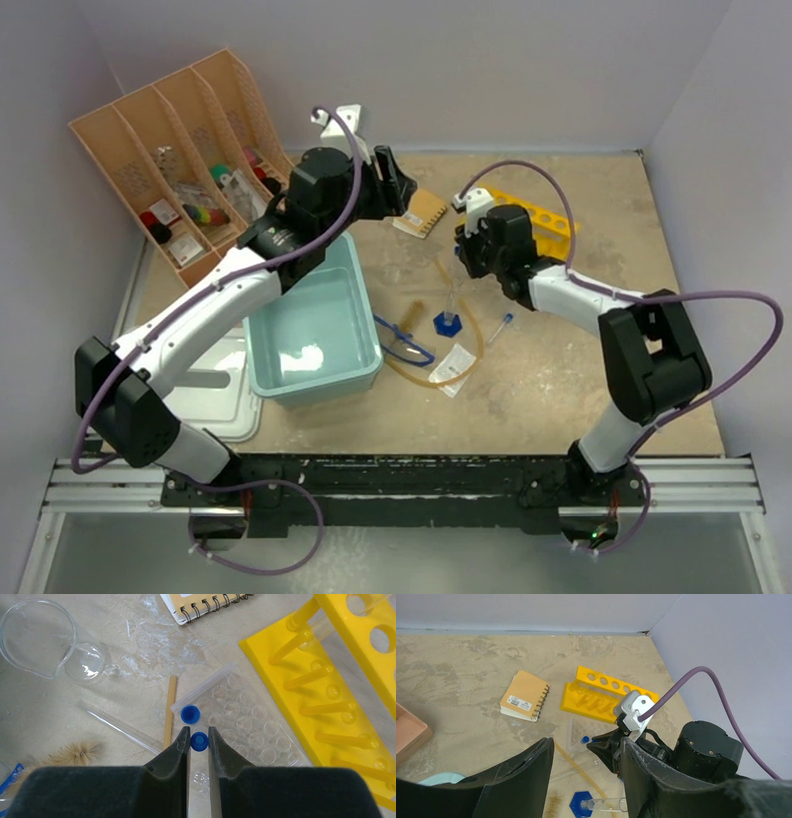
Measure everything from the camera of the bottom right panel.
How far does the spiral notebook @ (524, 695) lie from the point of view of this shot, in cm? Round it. 45
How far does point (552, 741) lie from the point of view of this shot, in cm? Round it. 14
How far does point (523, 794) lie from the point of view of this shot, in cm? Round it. 9
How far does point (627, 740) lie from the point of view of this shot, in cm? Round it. 13
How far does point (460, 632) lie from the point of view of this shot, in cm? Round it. 46
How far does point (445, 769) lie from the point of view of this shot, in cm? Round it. 35
